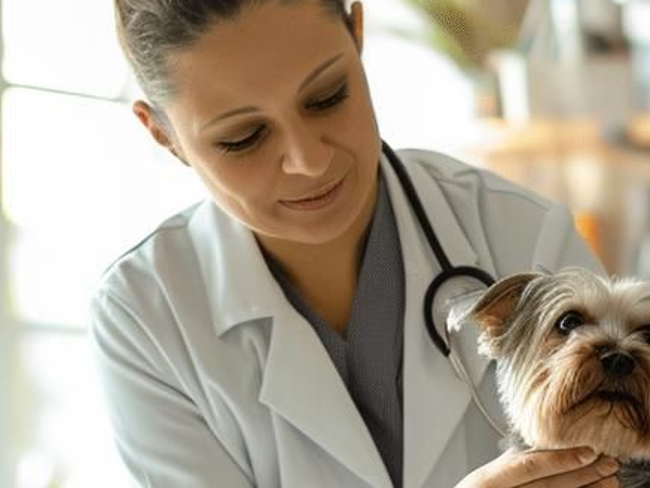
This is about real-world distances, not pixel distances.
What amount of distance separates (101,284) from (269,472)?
0.69ft

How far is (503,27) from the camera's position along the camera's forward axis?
4.40 meters

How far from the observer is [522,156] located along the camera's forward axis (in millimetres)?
4266

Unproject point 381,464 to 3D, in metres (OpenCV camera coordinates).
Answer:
(0.05, 0.18, 1.81)

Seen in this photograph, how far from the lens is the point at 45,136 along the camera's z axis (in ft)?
13.9

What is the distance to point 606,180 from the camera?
428 cm

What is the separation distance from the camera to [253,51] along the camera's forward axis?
1.68 metres

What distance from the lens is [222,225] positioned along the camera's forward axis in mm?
1879

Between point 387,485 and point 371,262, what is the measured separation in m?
0.20

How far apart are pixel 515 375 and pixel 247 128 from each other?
40 cm

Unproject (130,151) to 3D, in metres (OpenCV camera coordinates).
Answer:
(-0.39, -0.18, 4.43)

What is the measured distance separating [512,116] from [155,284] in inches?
97.0

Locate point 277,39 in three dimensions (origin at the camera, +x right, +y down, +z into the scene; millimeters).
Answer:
(-36, -156, 1688)

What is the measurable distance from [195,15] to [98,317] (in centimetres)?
30

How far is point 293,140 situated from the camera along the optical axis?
169cm

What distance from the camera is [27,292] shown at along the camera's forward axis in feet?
13.7

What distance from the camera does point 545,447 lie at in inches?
54.2

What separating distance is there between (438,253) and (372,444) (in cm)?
17
